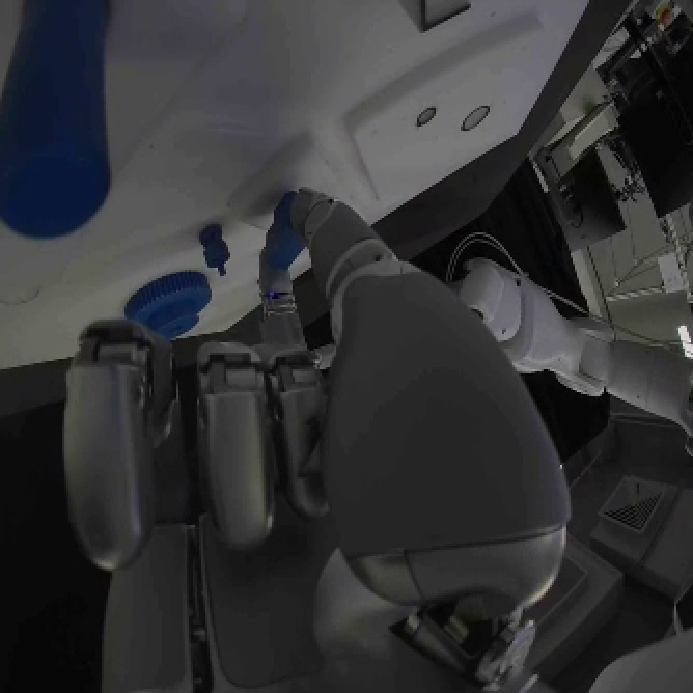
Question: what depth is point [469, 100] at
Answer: Roughly 5 inches

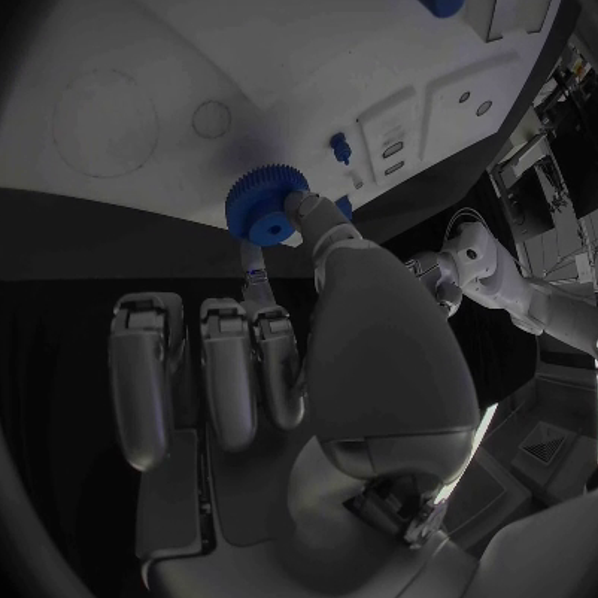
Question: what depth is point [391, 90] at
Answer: Roughly 4 inches

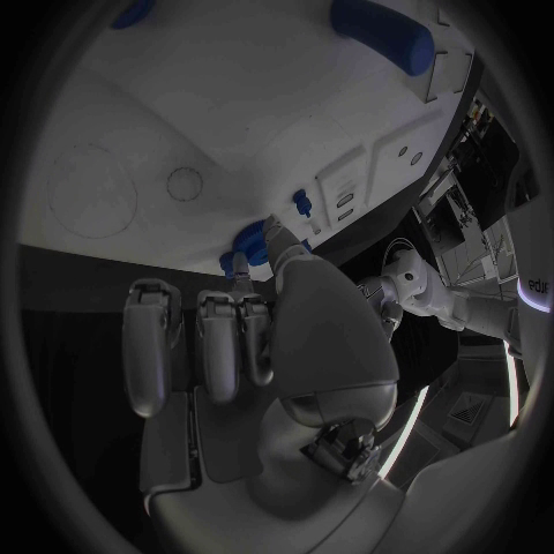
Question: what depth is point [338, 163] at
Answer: Roughly 5 inches

